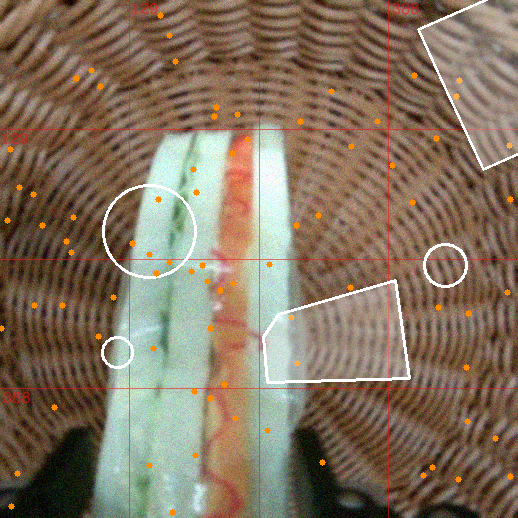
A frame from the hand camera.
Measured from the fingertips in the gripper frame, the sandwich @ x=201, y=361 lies zero centimetres to the right, four centimetres up and two centimetres back.
